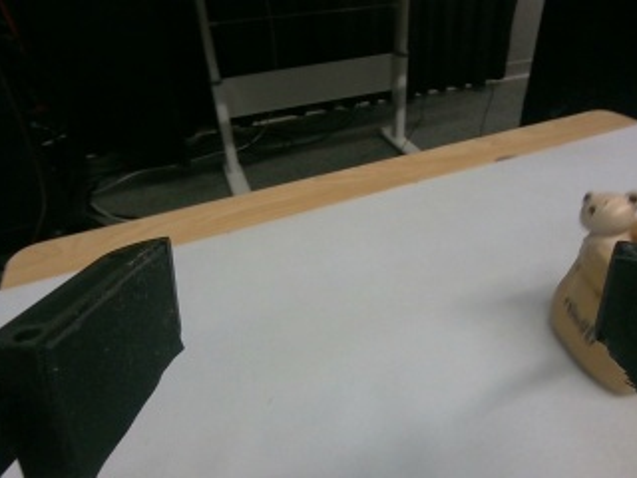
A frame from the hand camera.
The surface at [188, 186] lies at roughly 1.76 m from the camera.
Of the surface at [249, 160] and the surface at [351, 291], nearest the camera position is the surface at [351, 291].
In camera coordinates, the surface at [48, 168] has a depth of 1.29 m.
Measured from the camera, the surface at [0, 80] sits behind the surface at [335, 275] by 0.73 m.
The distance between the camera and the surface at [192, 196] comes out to 1.69 m.
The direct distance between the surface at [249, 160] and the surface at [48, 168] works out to 0.79 m.
